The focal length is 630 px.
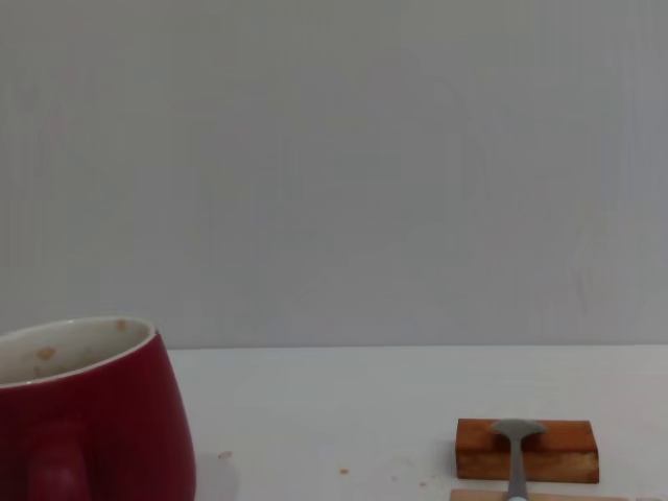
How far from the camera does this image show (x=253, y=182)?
457 millimetres

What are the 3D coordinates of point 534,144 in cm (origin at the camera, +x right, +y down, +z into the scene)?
(12.7, -7.1, 41.6)

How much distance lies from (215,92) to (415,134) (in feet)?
0.469

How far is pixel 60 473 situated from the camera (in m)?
0.199

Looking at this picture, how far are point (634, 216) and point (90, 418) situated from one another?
351 mm

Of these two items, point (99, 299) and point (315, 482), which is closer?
point (315, 482)

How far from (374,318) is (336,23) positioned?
207 millimetres

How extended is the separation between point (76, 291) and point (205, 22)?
0.237m

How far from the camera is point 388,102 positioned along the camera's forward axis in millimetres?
424

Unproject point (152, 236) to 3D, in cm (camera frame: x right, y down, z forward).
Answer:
(-14.4, -1.2, 48.4)

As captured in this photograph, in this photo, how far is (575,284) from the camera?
1.423ft

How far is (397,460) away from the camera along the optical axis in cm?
31.1

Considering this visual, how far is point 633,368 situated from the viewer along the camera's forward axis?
39.5 centimetres

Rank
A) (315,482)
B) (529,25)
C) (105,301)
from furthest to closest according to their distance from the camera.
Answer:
1. (105,301)
2. (529,25)
3. (315,482)

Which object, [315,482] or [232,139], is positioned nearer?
[315,482]

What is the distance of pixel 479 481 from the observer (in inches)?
11.25

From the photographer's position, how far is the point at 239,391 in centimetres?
41.2

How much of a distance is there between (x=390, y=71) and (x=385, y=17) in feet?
0.110

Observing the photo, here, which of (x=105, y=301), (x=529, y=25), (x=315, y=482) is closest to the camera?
(x=315, y=482)

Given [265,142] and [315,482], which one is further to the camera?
[265,142]

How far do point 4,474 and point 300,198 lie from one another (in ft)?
0.918

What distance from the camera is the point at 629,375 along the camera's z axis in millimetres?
386

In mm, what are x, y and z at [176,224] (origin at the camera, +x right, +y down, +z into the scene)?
(-124, -21, 478)
